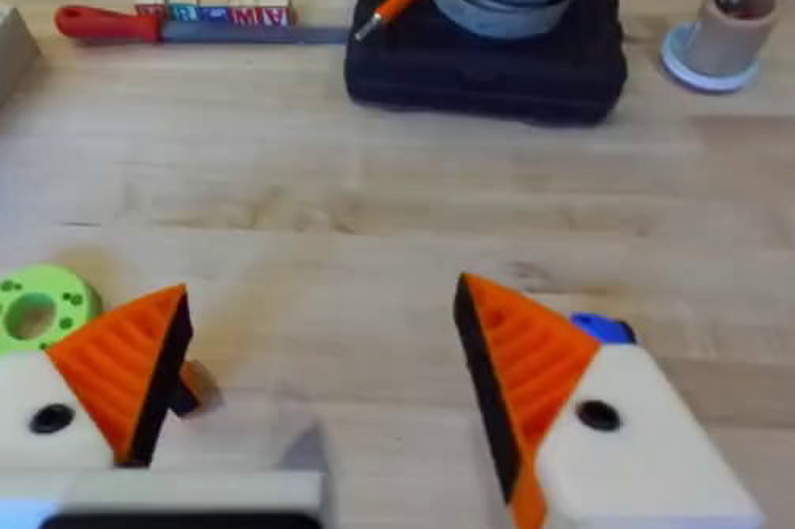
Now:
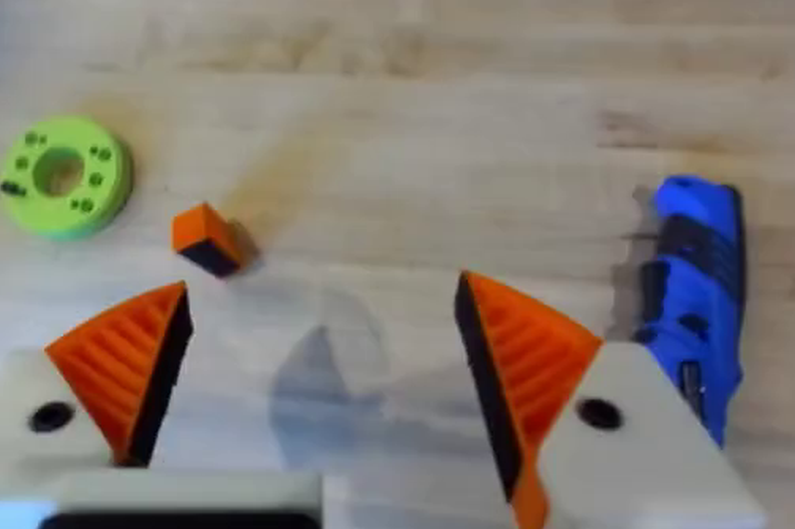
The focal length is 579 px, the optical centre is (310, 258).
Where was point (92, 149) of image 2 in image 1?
[65, 295]
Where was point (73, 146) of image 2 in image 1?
[47, 292]
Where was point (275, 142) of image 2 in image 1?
[235, 289]
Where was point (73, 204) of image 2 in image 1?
[42, 346]
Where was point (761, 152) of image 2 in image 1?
[645, 294]
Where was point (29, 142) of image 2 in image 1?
[4, 290]
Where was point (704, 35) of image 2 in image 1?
[587, 202]
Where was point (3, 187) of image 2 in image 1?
out of view
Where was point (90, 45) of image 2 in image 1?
[69, 205]
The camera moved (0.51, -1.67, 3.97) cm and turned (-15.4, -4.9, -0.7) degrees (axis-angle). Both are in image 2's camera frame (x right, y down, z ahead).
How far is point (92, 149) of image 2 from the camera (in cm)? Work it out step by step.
In image 1: (65, 295)
Lens distortion: small
With the camera's turn undone = (65, 295) rotated by (15.4, 4.9, 0.7) degrees = (118, 136)
Shift in x = 118 - 92 = 26 px
Pixels from centre = 118 - 310 = -192 px
Depth = (focal length * move right - pixels from centre * move ahead) / shift = (579 * 0.51 - (-192) * 3.97) / 26 = (295.29 - (-762.24)) / 26 = 1057.53 / 26 = 40.7 cm
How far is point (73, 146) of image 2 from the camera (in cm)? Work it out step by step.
In image 1: (47, 292)
Lens distortion: small
With the camera's turn undone = (47, 292) rotated by (15.4, 4.9, 0.7) degrees = (101, 133)
Shift in x = 101 - 73 = 28 px
Pixels from centre = 101 - 310 = -209 px
Depth = (focal length * move right - pixels from centre * move ahead) / shift = (579 * 0.51 - (-209) * 3.97) / 28 = (295.29 - (-829.73)) / 28 = 1125.02 / 28 = 40.2 cm
